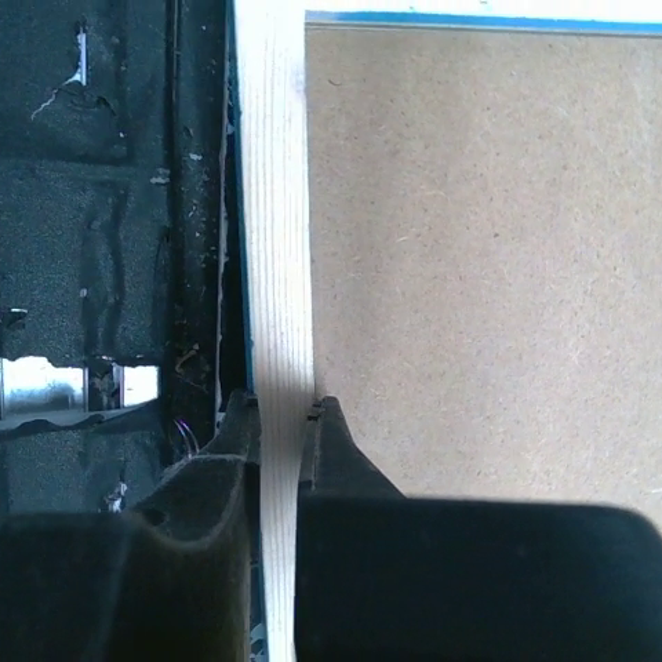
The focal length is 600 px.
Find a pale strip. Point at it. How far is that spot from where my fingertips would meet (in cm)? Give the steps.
Where the fingertips would meet: pixel (290, 408), depth ≈ 14.9 cm
Pale strip: pixel (275, 58), depth ≈ 12.8 cm
Forward = object depth - fingertip depth = 12.8 - 14.9 = -2.1 cm
Right of the fingertips ≈ -0.2 cm
Down from the fingertips ≈ -7.8 cm
Straight-line distance = √(forward² + right² + down²) = √((-2.1)² + (-0.2)² + (-7.8)²) = 8.1 cm
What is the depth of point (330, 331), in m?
0.152
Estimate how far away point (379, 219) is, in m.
0.150
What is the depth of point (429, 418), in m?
0.164
